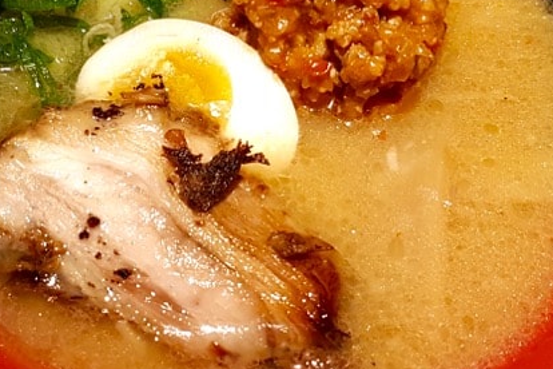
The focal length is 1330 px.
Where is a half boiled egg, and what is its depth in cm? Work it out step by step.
Location: (199, 82)
Edge pixels: (103, 44), (298, 125)
Apparent size = sqrt((298 - 103)**2 + (125 - 44)**2) = 211 px
True size ~ 4.6 cm
Distance from the camera = focal length * true size / apparent size = 1330 * 4.6 / 211 = 29.0 cm
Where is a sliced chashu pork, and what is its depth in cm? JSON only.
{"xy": [155, 241], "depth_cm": 26.0}
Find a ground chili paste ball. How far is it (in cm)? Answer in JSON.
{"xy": [339, 8], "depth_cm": 29.0}
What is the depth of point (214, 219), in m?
0.263
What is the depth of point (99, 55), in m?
0.293
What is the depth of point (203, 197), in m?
0.265
